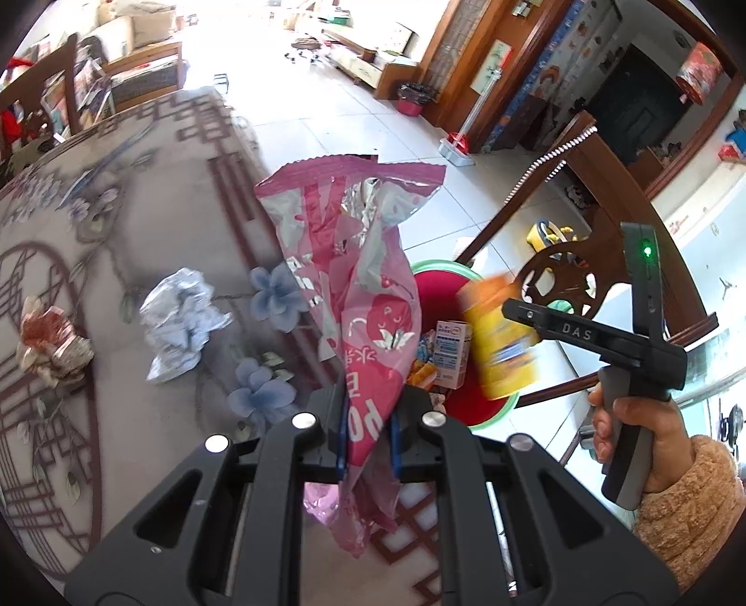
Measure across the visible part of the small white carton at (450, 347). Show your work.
Real size ≈ 11.1 cm
Edges: (444, 388), (455, 321)
Size in the image = √((455 − 444)² + (388 − 321)²) = 68 px
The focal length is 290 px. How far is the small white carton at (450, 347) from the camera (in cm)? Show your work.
Distance = focal length × real size ÷ size in the image = 290 × 11.1 ÷ 68 = 47.3 cm
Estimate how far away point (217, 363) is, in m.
0.20
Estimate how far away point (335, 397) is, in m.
0.09
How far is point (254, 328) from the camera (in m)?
0.22
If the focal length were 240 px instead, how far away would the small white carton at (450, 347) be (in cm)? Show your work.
Distance = focal length × real size ÷ size in the image = 240 × 11.1 ÷ 68 = 39.2 cm
